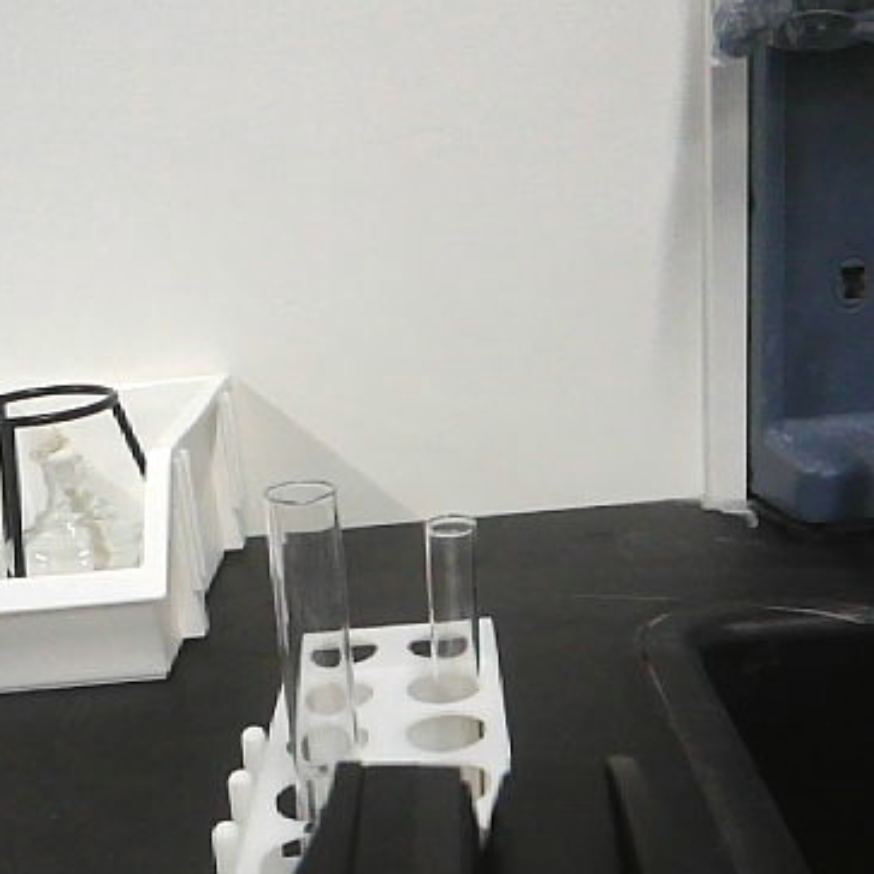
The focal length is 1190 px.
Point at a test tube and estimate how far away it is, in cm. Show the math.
Location: (449, 533)
Endpoints: (450, 516), (450, 699)
Span in pixels = 699 - 516 = 183 px
True span ~ 5.5 cm
Distance from the camera = focal length * true span / span in pixels = 1190 * 5.5 / 183 = 35.8 cm
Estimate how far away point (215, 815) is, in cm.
48.3
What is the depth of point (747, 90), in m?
0.715
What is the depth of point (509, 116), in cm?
72.9
